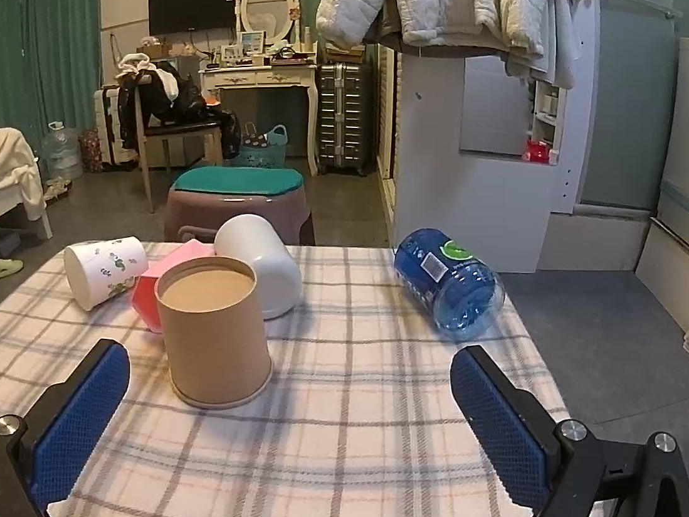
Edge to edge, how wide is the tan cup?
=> 2.9 inches
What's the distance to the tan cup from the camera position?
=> 9.5 inches
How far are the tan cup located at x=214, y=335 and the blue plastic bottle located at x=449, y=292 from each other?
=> 7.7 inches
